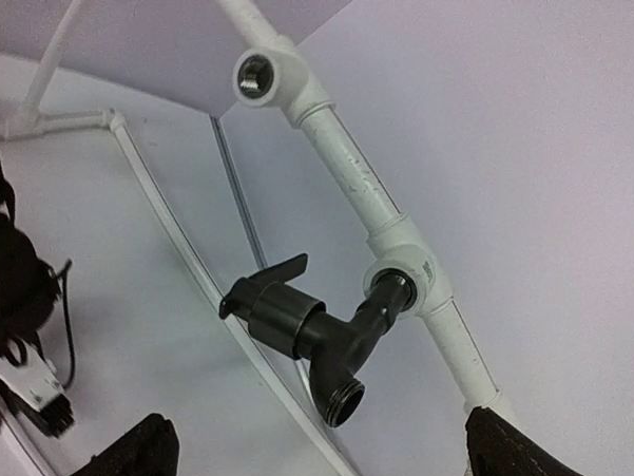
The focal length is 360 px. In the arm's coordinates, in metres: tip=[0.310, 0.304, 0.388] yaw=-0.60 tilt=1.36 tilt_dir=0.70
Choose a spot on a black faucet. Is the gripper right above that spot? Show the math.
Black faucet: pixel (317, 334)
Going straight down, the gripper lands at: (43, 460)
Error right in the picture ≈ 0.022 m
Error up in the picture ≈ 0.054 m
Picture right, in the arm's axes = (cos(yaw), sin(yaw)) = (cos(-0.60), sin(-0.60)) = (0.825, -0.565)
Picture up, in the arm's axes = (-sin(yaw), cos(yaw)) = (0.565, 0.825)
Move = error right · picture right + error up · picture up = 0.022 · (0.825, -0.565) + 0.054 · (0.565, 0.825) = (0.049, 0.032) m
New position = tip + move = (0.310, 0.304) + (0.049, 0.032) = (0.359, 0.336) m
Distance to move = √(0.049² + 0.032²) = 0.059 m
Lined up (within 0.02 m)? 0.059 ≥ 0.02, so no
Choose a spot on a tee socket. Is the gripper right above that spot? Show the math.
Tee socket: pixel (406, 280)
Going straight down, the gripper lands at: (43, 460)
Error right in the picture ≈ 0.071 m
Error up in the picture ≈ 0.100 m
Picture right, in the arm's axes = (cos(yaw), sin(yaw)) = (cos(-0.60), sin(-0.60)) = (0.825, -0.565)
Picture up, in the arm's axes = (-sin(yaw), cos(yaw)) = (0.565, 0.825)
Move = error right · picture right + error up · picture up = 0.071 · (0.825, -0.565) + 0.100 · (0.565, 0.825) = (0.115, 0.042) m
New position = tip + move = (0.310, 0.304) + (0.115, 0.042) = (0.425, 0.346) m
Distance to move = √(0.115² + 0.042²) = 0.122 m
Lined up (within 0.02 m)? 0.122 ≥ 0.02, so no
